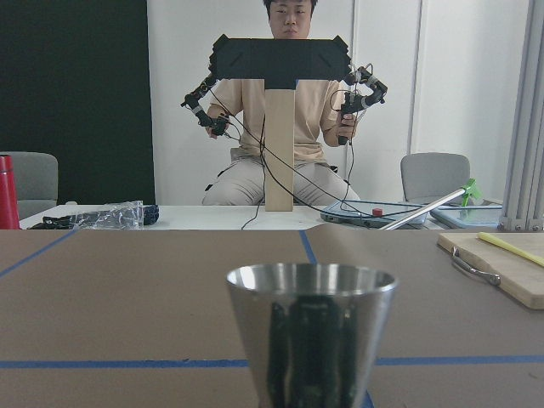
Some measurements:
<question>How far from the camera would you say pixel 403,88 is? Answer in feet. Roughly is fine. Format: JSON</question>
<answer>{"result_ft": 8}</answer>
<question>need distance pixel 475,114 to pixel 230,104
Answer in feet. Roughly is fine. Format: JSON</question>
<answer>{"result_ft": 6}</answer>
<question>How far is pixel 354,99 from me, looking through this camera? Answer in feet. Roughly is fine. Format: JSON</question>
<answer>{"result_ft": 4}</answer>
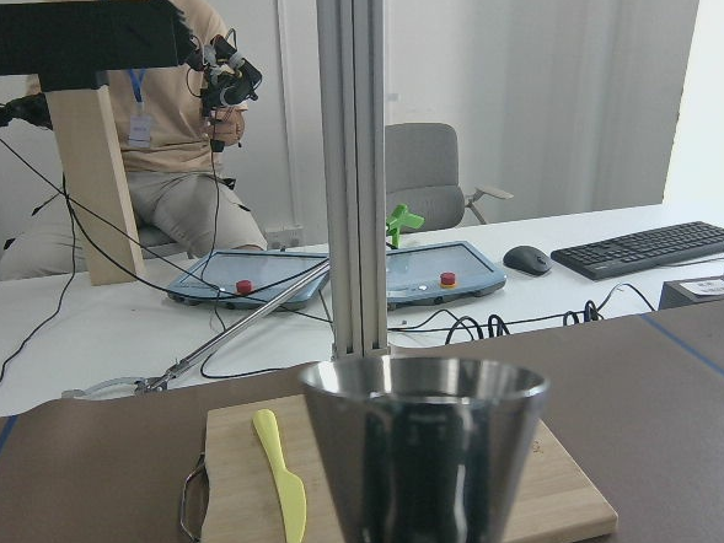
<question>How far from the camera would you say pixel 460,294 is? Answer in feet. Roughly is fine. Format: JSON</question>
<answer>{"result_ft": 3}</answer>
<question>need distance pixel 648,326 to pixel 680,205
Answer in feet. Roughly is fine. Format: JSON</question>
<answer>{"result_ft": 3}</answer>
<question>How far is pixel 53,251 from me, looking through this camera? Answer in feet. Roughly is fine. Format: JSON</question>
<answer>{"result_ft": 4}</answer>
